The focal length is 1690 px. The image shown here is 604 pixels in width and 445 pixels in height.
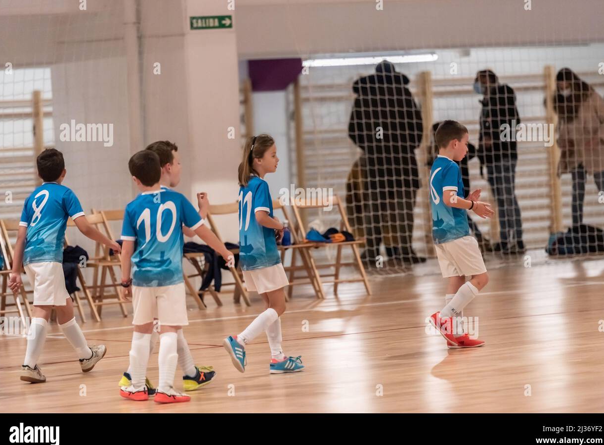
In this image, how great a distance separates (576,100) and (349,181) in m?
2.73

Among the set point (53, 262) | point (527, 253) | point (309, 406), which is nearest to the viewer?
point (309, 406)

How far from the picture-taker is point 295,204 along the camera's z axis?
1368 cm

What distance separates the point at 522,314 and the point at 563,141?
8255 mm

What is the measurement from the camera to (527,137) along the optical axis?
23.1 meters

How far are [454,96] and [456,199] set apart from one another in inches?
562

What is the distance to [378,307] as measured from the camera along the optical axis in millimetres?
12132

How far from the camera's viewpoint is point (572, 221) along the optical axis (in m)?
19.8

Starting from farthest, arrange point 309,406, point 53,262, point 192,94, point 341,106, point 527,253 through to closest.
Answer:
point 341,106 → point 527,253 → point 192,94 → point 53,262 → point 309,406

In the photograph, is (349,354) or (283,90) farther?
(283,90)

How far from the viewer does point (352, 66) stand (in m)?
22.9

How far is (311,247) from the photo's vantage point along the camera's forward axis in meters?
13.5

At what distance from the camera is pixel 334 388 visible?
22.2 ft

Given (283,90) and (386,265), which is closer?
(386,265)

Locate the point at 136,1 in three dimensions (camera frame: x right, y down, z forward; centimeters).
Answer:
(-157, -209, 1599)

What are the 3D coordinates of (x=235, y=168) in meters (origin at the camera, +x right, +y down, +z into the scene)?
(-0.62, -0.51, 15.70)

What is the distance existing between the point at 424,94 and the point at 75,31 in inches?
277

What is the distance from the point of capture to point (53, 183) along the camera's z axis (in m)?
8.35

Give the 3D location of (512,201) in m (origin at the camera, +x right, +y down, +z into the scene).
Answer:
(2.30, -0.23, 18.43)

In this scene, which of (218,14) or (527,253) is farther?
(527,253)

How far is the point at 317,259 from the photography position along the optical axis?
75.6 feet

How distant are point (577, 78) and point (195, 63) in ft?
16.3

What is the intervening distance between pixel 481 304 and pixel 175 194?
520 cm
